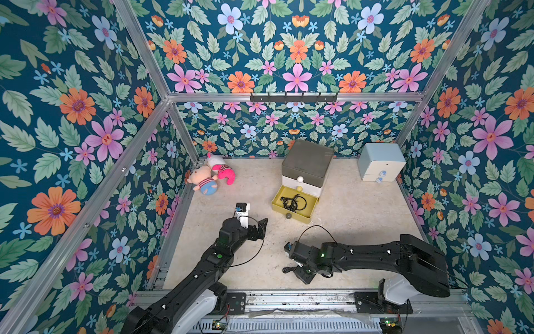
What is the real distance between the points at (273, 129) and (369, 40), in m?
0.574
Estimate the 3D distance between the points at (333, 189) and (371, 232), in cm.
28.2
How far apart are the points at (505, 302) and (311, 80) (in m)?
1.030
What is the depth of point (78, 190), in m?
0.568
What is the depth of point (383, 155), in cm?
102.2
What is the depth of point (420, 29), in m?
0.757
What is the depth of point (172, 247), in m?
0.911
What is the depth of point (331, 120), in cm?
107.5
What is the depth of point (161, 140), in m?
0.947
